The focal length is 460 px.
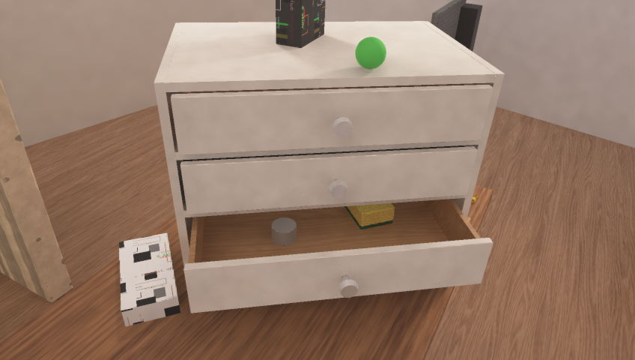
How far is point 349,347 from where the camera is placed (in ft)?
2.423

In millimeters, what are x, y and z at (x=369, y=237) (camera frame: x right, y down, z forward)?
(90, 99, 794)

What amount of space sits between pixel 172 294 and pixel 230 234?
136 millimetres

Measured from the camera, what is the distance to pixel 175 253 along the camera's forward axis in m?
0.912

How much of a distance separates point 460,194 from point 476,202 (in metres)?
0.390

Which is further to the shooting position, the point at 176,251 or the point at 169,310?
the point at 176,251

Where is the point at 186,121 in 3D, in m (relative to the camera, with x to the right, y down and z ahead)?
(-0.170, -0.076, 0.594)

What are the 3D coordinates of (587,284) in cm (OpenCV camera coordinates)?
(117.0, 45.3, 199.7)

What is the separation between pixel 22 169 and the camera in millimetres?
1547

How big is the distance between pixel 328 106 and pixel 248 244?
287 millimetres

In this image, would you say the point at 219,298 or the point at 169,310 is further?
the point at 169,310

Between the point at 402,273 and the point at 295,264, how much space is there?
0.161 m

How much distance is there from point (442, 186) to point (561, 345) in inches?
53.96

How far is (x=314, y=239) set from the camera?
0.784m

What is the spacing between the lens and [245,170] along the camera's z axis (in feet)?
2.127

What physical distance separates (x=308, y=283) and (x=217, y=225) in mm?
236

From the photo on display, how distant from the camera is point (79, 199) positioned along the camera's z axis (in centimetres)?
239.6

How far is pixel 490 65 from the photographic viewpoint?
2.215 feet

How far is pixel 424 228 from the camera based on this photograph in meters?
0.821

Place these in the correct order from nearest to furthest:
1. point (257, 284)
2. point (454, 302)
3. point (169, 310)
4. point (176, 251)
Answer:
point (257, 284), point (169, 310), point (176, 251), point (454, 302)

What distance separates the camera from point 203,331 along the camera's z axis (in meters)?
0.756

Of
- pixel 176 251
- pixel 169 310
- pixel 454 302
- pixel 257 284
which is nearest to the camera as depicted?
pixel 257 284

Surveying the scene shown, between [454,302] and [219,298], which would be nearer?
[219,298]
